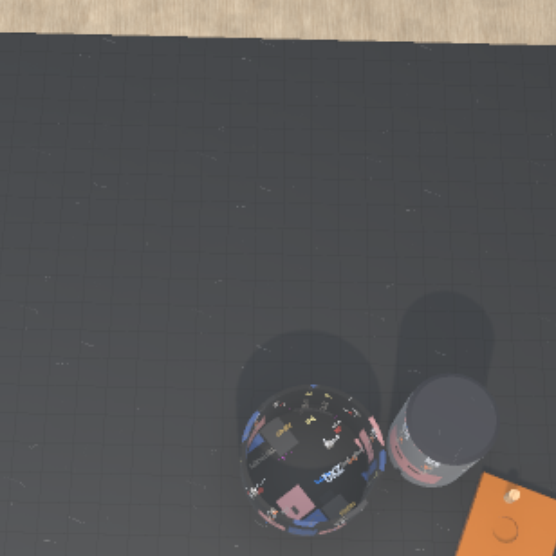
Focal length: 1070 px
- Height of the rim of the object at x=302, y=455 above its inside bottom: 6.9cm
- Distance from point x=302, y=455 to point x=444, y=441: 14.8cm
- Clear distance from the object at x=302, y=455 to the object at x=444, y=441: 1.5cm
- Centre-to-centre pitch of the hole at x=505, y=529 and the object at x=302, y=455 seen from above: 17.5cm
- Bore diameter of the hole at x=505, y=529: 2.2cm
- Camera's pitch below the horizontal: 69 degrees
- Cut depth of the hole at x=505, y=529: 0.5cm
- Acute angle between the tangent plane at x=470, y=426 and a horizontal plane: 0 degrees
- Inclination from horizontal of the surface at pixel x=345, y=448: 0 degrees
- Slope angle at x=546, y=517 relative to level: 0 degrees
